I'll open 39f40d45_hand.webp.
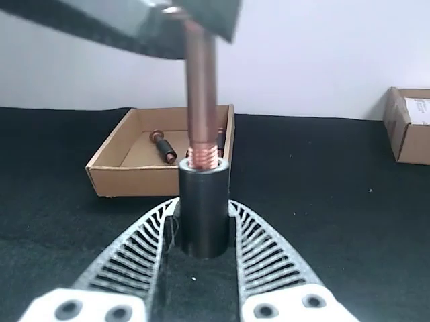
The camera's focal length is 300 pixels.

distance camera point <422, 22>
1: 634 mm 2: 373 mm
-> 2: 373 mm
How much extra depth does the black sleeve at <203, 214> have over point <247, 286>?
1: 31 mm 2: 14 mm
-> 1: 31 mm
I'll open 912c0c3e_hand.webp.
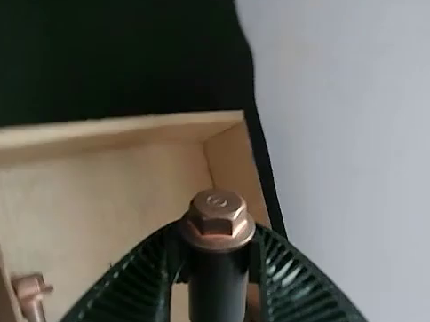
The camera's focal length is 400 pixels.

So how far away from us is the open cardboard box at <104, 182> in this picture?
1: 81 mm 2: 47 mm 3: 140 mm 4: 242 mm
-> 4: 242 mm
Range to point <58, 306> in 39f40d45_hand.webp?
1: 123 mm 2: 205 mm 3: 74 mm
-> 3: 74 mm
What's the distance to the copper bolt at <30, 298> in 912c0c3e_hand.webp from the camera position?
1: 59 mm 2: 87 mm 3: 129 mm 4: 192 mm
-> 4: 192 mm
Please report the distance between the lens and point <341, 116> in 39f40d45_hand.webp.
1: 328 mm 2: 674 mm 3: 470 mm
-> 3: 470 mm
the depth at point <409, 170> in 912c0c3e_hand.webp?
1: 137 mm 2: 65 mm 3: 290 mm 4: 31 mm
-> 3: 290 mm
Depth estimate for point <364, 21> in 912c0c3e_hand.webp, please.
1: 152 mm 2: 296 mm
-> 2: 296 mm
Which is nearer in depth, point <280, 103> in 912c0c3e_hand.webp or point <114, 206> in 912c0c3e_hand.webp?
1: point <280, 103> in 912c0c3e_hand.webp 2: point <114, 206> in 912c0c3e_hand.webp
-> 2: point <114, 206> in 912c0c3e_hand.webp
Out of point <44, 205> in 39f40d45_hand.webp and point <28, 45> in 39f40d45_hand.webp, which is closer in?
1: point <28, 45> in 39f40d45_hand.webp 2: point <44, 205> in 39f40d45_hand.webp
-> 2: point <44, 205> in 39f40d45_hand.webp
